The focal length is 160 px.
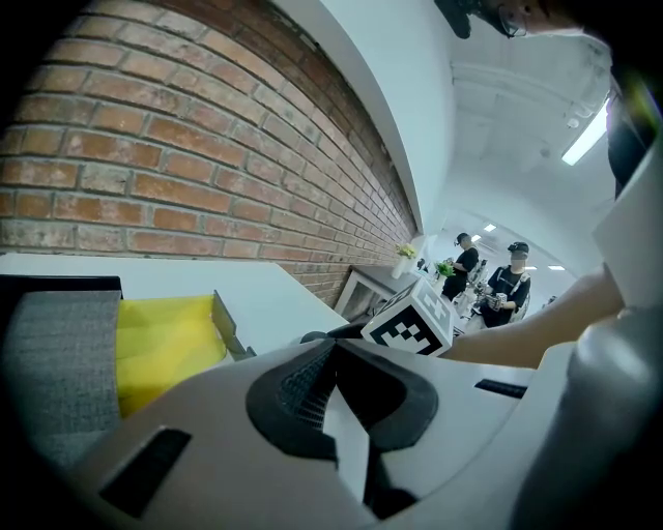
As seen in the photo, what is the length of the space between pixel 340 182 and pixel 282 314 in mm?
546

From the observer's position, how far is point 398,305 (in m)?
0.134

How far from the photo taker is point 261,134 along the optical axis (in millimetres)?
303

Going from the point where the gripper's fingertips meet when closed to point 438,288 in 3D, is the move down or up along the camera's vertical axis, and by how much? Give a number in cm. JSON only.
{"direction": "down", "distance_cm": 13.3}

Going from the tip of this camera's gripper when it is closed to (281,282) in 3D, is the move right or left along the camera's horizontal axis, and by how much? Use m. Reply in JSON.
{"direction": "left", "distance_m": 0.151}

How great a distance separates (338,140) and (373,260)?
1006mm

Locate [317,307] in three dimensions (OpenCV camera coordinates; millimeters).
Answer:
(-37, 109, 377)

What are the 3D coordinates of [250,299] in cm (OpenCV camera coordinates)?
(-17.0, 7.4, 29.8)

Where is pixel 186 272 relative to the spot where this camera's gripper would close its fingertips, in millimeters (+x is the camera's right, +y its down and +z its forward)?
(-323, -34, 157)

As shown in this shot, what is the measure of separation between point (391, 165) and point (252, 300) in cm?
102.2

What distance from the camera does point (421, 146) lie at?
2.426ft

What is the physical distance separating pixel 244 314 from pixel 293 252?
14.06 inches

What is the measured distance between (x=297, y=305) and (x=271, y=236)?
0.252 meters

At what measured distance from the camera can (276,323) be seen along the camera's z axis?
0.269m

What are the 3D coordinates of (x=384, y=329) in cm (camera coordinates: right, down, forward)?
(5.0, 6.3, 13.9)

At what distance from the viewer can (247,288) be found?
329 mm

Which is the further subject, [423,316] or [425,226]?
[425,226]

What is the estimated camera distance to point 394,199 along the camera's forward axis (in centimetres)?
110.5

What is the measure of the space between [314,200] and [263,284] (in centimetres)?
34.9

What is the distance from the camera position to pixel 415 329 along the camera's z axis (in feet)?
0.413

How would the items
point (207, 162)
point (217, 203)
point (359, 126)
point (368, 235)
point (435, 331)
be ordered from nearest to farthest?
point (435, 331), point (207, 162), point (217, 203), point (359, 126), point (368, 235)

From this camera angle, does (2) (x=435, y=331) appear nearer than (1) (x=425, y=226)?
Yes

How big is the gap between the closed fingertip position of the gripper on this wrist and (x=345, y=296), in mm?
975

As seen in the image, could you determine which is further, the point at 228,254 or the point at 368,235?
the point at 368,235

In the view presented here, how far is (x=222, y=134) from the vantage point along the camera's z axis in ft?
0.788

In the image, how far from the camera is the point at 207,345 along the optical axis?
0.541 ft

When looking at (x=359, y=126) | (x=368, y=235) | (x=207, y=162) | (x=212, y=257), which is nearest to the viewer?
(x=207, y=162)
